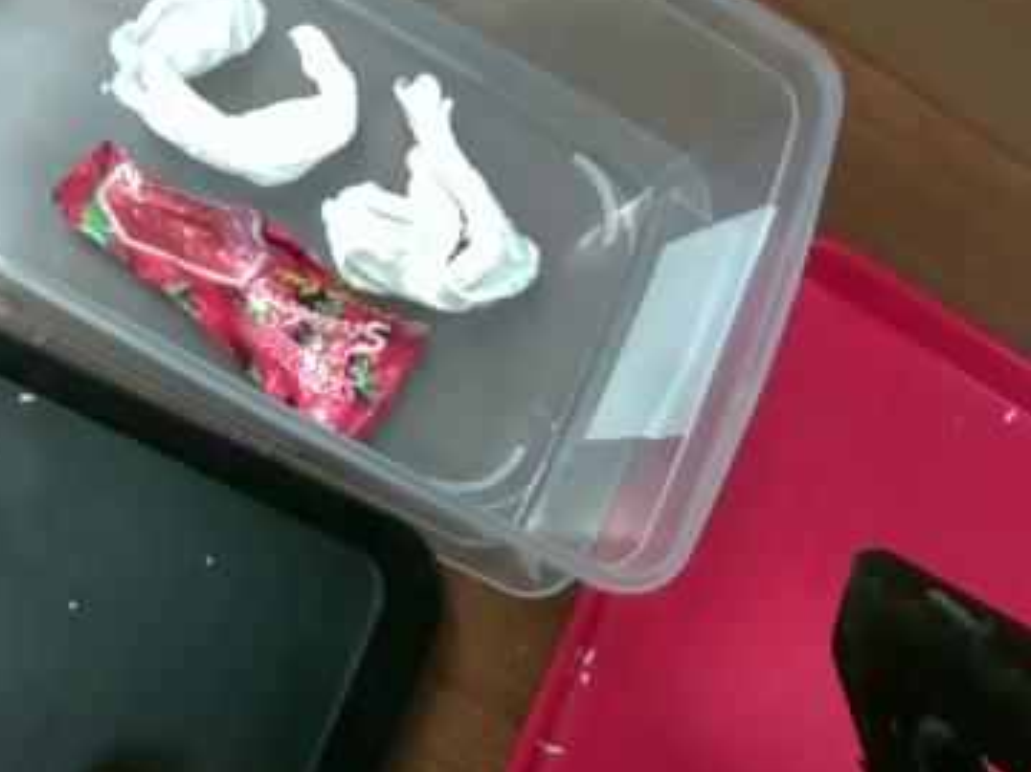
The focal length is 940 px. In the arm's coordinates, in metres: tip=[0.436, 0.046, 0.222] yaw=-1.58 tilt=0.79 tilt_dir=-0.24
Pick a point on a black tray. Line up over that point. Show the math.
Black tray: at (202, 601)
Going straight down, the gripper lands at: (231, 576)
Offset right in the image ≈ -0.009 m
Offset up in the image ≈ -0.008 m
Image right, in the arm's axes = (cos(yaw), sin(yaw)) = (cos(-1.58), sin(-1.58)) = (-0.009, -1.000)
Image up, in the arm's axes = (-sin(yaw), cos(yaw)) = (1.000, -0.009)
Move = offset right × image right + offset up × image up = -0.009 × (-0.009, -1.000) + (-0.008) × (1.000, -0.009) = (-0.008, 0.009) m
New position = tip + move = (0.436, 0.046) + (-0.008, 0.009) = (0.428, 0.055) m
Distance to move = √((-0.008)² + 0.009²) = 0.012 m
Lined up before moving (within 0.02 m)? 0.012 < 0.02, so yes
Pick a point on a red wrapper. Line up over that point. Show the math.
Red wrapper: at (328, 351)
Going straight down, the gripper lands at: (231, 576)
Offset right in the image ≈ 0.028 m
Offset up in the image ≈ 0.074 m
Image right, in the arm's axes = (cos(yaw), sin(yaw)) = (cos(-1.58), sin(-1.58)) = (-0.009, -1.000)
Image up, in the arm's axes = (-sin(yaw), cos(yaw)) = (1.000, -0.009)
Move = offset right × image right + offset up × image up = 0.028 × (-0.009, -1.000) + 0.074 × (1.000, -0.009) = (0.074, -0.029) m
New position = tip + move = (0.436, 0.046) + (0.074, -0.029) = (0.510, 0.017) m
Distance to move = √(0.074² + (-0.029)²) = 0.079 m
Lined up before moving (within 0.02 m)? 0.079 ≥ 0.02, so no
